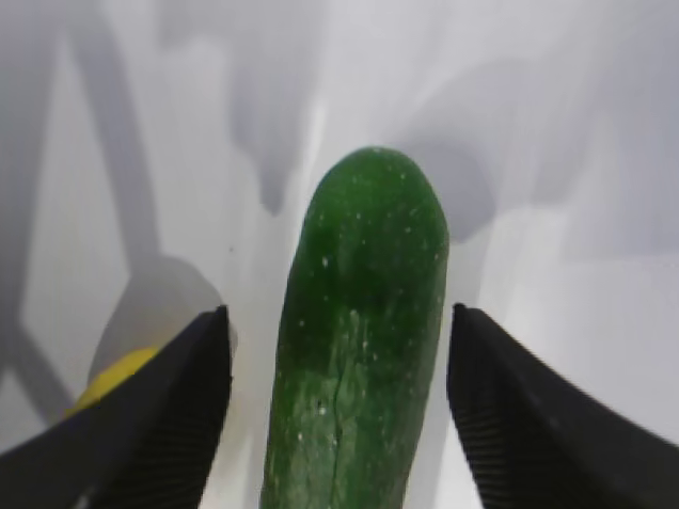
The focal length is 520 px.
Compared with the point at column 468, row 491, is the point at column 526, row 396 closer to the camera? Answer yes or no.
Yes

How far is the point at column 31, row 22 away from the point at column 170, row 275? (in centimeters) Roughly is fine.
Around 10 centimetres

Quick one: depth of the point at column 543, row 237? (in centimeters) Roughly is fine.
Around 16 centimetres

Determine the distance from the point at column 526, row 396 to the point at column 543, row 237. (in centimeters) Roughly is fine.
Around 8 centimetres

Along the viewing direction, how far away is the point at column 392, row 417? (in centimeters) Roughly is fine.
Around 13 centimetres

